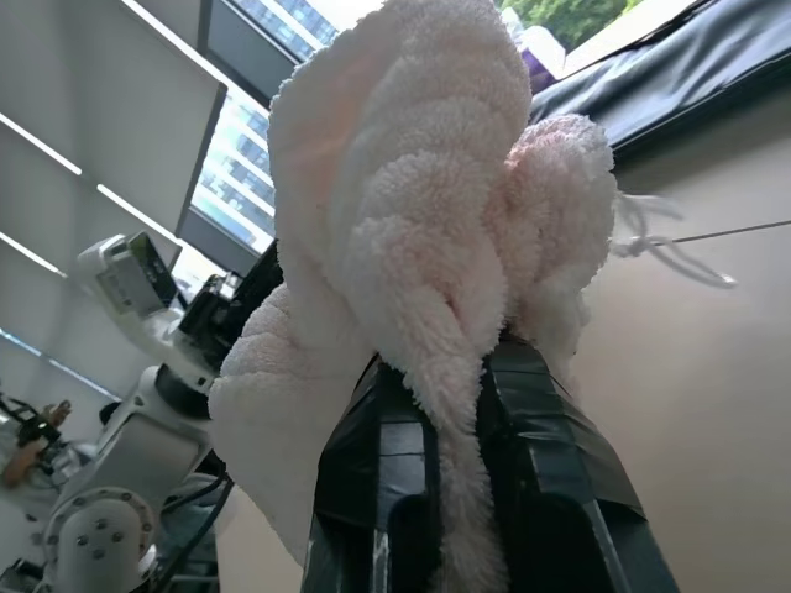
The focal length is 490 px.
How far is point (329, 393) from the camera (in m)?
0.111
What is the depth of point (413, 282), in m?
0.067
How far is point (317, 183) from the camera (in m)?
0.102
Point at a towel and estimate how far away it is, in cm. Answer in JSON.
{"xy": [440, 221], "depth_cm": 7.1}
